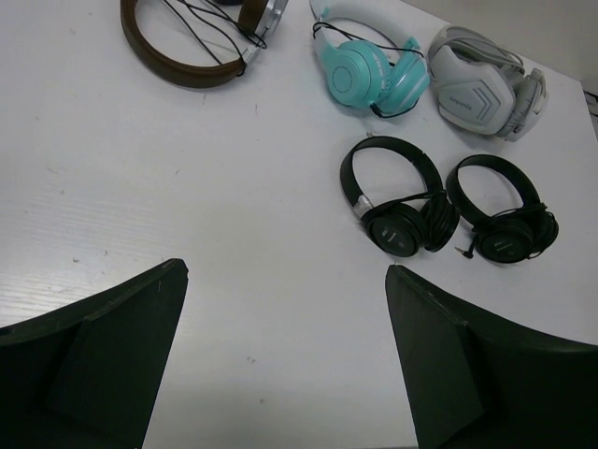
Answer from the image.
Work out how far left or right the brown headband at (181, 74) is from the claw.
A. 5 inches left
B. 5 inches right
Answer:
A
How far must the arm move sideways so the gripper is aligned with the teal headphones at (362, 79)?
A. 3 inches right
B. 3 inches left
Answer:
A
